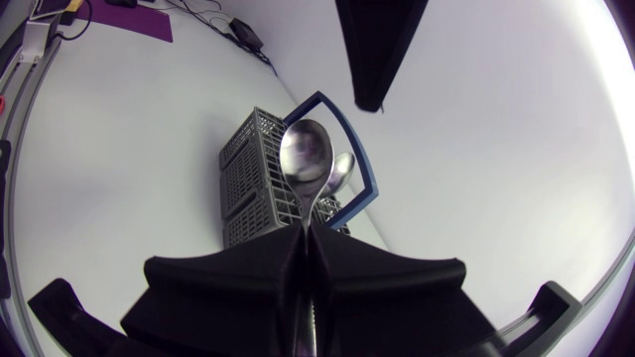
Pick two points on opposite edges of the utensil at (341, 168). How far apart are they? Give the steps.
Actual size ≈ 5.2 cm
Edge pixels: (332, 194), (348, 153)
Size in the image = √((348 − 332)² + (194 − 153)²) = 44 px
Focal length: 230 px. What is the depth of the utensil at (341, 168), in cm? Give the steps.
Distance from the camera = focal length × actual size ÷ size in the image = 230 × 5.2 ÷ 44 = 27.2 cm
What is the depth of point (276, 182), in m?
0.28
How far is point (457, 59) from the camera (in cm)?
60.9
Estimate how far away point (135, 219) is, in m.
0.21
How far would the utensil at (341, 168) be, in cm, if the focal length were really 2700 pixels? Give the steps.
Distance from the camera = focal length × actual size ÷ size in the image = 2700 × 5.2 ÷ 44 = 319.1 cm
